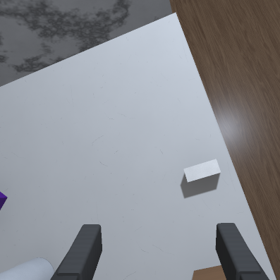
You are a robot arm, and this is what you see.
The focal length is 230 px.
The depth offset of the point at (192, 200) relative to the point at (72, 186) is -5.4 centimetres.
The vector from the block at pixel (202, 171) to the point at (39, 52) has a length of 49.3 centimetres.
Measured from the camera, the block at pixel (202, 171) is 27.7 centimetres away.
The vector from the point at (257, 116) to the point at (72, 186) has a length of 102.9 centimetres.
